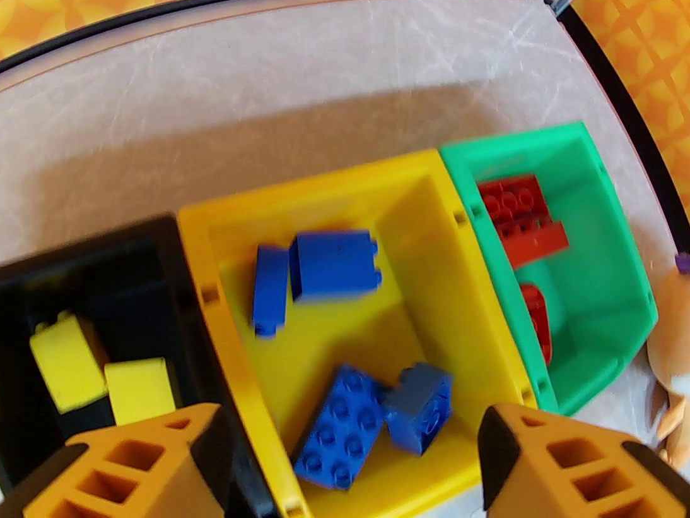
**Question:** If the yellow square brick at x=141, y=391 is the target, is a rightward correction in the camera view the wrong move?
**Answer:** yes

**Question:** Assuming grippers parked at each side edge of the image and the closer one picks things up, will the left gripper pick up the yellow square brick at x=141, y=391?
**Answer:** yes

